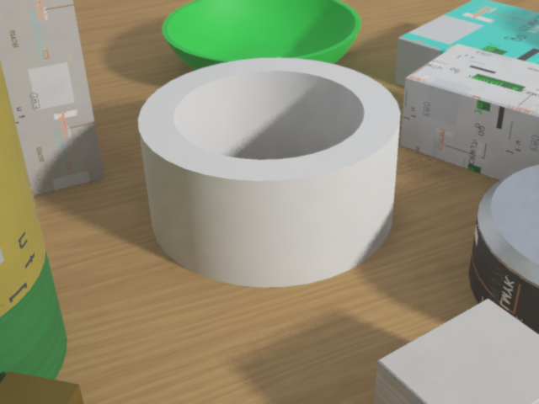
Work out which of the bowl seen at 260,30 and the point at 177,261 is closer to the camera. The point at 177,261.
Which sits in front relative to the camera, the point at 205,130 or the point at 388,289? The point at 388,289.
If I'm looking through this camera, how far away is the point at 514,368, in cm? 21.1 cm.
